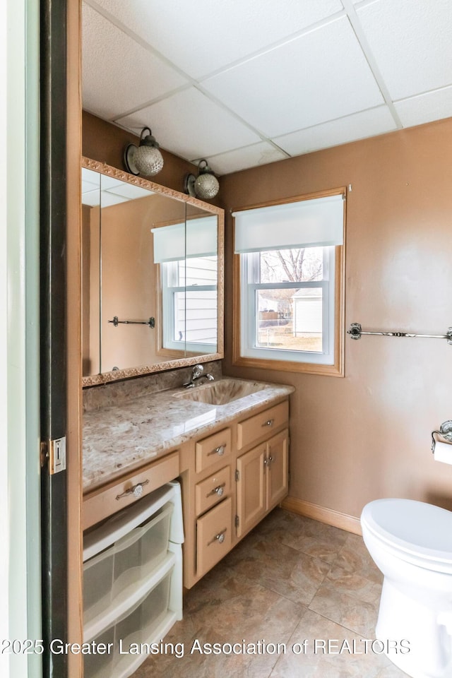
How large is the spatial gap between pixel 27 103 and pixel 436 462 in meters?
2.21

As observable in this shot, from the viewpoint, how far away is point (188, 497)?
1.49 m

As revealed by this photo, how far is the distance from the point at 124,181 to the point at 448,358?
6.22ft

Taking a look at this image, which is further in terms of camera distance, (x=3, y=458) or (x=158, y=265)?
(x=158, y=265)

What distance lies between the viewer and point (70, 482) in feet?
2.55

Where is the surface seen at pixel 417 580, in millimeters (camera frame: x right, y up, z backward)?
(682, -860, -1246)

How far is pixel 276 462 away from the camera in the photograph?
2.16 metres

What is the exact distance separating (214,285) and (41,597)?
1.97m

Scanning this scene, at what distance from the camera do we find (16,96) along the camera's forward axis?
0.70 meters

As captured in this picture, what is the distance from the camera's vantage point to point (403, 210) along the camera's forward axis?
1.89m

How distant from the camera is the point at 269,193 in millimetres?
2326

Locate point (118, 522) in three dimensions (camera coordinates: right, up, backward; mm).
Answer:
(-366, -623, -1191)

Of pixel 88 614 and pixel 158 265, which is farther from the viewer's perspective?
pixel 158 265

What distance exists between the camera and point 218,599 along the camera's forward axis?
1.62 m

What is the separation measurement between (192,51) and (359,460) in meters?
2.17

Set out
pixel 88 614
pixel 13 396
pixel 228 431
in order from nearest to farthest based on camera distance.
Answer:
pixel 13 396
pixel 88 614
pixel 228 431

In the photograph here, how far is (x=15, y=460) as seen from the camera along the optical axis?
711mm

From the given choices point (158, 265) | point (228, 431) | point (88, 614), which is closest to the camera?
point (88, 614)

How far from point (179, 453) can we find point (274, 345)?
1188mm

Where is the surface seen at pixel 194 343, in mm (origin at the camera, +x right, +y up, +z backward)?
(-207, -30, -2312)

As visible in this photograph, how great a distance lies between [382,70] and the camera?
140 cm

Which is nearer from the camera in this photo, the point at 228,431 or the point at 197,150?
the point at 228,431

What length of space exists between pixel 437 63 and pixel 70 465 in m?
1.88
